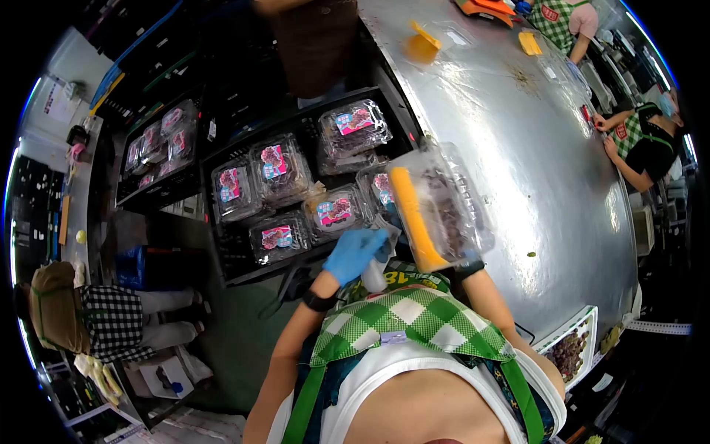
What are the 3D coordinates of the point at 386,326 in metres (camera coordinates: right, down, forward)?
(0.034, 0.106, 0.231)

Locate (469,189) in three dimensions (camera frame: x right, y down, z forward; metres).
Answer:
(0.145, -0.051, 0.261)

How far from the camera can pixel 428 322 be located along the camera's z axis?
0.728 ft

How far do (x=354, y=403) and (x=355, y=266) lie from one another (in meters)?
0.182

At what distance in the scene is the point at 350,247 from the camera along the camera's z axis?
32.4cm

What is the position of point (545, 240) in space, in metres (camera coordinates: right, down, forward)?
(0.561, 0.032, 0.499)

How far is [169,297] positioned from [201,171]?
1082mm

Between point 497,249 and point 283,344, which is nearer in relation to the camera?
point 283,344

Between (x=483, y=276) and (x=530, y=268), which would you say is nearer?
(x=483, y=276)

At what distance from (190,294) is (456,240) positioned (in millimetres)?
1690

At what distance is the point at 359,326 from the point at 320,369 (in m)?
0.065

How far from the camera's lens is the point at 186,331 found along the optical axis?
45.56 inches

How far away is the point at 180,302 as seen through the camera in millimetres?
1179

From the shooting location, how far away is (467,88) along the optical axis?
22.30 inches

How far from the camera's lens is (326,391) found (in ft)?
0.568

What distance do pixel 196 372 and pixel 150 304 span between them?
0.617 metres

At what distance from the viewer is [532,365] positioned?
14.1cm

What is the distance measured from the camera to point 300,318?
329mm

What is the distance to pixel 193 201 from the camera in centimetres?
111.9

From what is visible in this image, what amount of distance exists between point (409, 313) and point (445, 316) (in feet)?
0.135
